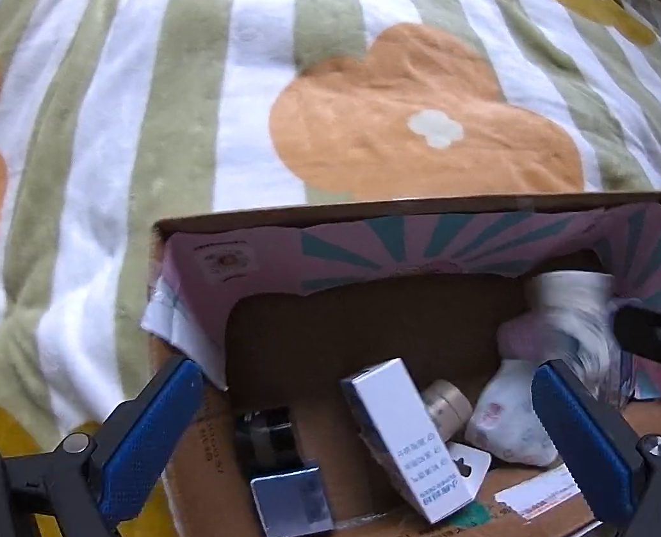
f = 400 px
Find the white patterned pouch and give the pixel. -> (511, 421)
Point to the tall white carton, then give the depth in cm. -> (408, 445), 17.6 centimetres
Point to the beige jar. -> (447, 402)
